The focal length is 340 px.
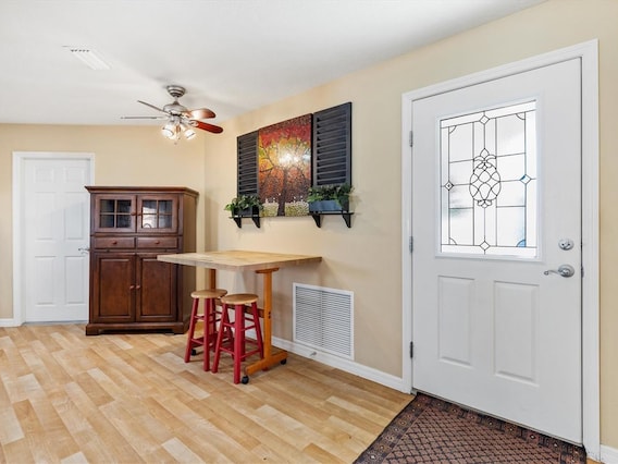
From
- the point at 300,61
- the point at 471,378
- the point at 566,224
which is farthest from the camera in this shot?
the point at 300,61

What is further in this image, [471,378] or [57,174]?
[57,174]

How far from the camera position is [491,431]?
197 centimetres

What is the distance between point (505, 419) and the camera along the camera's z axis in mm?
2040

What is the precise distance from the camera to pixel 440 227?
2.31m

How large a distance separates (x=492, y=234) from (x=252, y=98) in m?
2.53

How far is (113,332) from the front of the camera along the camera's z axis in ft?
12.5

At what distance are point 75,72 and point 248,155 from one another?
1627 millimetres

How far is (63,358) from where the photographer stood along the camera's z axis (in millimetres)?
3088

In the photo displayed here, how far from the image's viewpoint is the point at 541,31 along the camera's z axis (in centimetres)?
191

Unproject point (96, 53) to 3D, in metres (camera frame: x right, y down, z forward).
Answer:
(-1.57, -1.32, 2.51)

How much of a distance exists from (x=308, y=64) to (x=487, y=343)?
239cm

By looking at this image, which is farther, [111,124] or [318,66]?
[111,124]

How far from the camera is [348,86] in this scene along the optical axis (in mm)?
2826

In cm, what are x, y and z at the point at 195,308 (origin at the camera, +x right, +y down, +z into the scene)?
(-105, 71, 312)

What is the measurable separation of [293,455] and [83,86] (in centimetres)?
347

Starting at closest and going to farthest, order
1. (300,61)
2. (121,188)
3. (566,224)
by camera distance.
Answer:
1. (566,224)
2. (300,61)
3. (121,188)

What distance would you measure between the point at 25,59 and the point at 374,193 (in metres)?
2.88

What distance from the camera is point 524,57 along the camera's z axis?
1.97 meters

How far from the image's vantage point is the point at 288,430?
2006 millimetres

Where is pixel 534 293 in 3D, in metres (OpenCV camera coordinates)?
(1.32, 0.36, 1.94)

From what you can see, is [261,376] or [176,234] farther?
[176,234]

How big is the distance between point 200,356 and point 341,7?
2992 millimetres
